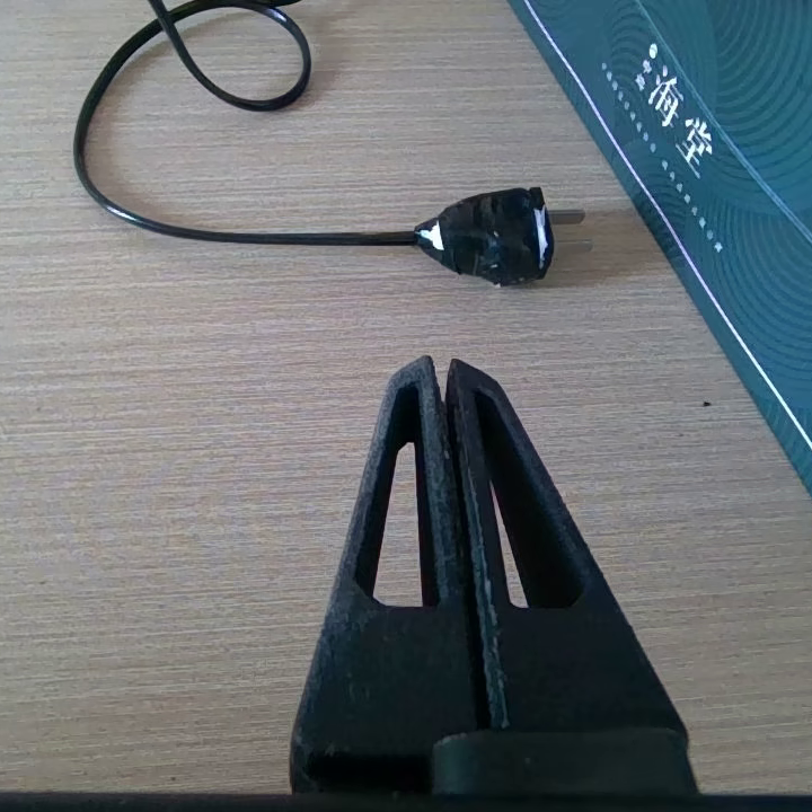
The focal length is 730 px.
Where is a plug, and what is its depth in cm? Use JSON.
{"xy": [491, 235], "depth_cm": 23.0}
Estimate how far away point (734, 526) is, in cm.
21.8
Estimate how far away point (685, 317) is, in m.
0.248
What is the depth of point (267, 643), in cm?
19.5
